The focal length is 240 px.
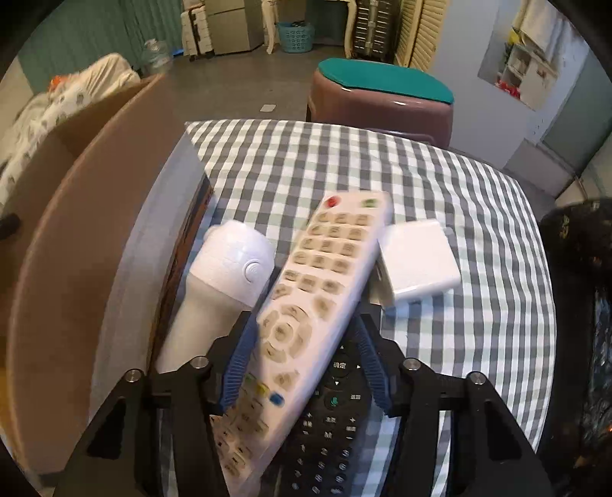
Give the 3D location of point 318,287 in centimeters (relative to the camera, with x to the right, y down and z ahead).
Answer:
(0.7, 1.5, 11.8)

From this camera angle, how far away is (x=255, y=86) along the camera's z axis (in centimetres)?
123.3

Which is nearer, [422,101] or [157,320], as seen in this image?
[157,320]

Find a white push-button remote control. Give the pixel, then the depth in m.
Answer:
(321, 275), 0.121 m

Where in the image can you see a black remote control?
(332,428)

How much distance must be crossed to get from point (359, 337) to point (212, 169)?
19.5cm

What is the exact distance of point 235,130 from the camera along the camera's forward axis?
0.738 feet

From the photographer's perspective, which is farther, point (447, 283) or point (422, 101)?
point (422, 101)

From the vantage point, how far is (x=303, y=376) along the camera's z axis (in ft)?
0.330

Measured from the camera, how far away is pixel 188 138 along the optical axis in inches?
5.37

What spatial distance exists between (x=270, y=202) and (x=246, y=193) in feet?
0.078

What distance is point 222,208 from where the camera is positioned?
184mm

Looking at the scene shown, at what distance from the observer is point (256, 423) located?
93mm

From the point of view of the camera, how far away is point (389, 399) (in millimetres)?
60

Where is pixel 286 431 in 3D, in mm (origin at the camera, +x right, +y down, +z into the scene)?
(-9, 84, 91)

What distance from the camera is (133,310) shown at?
10.1cm

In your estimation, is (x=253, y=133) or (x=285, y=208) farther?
(x=253, y=133)

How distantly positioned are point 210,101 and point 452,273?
161.8 centimetres

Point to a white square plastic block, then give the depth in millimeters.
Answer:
[419,264], 132 millimeters

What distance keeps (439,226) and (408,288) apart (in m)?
0.055
